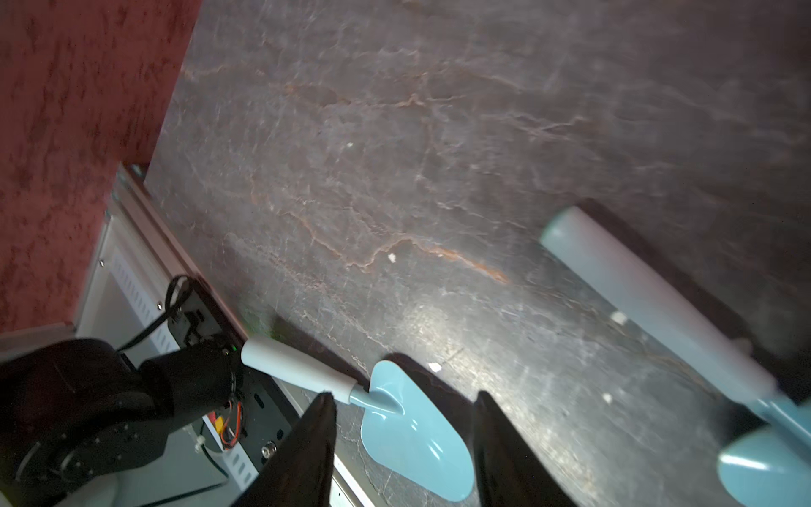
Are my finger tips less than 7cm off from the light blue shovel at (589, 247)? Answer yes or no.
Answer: no
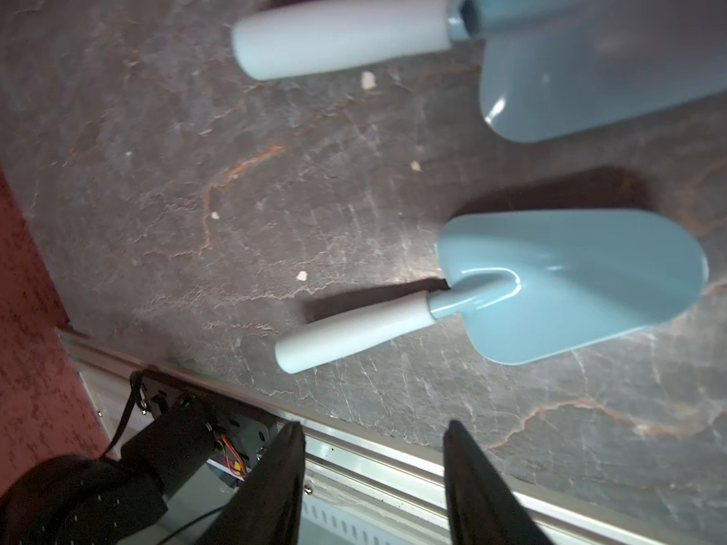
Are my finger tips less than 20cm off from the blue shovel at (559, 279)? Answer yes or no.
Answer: yes
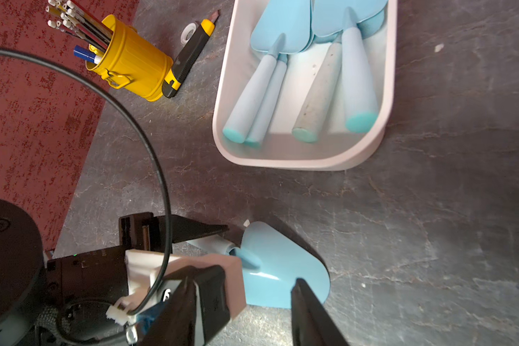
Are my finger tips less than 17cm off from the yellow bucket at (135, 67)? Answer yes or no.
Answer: no
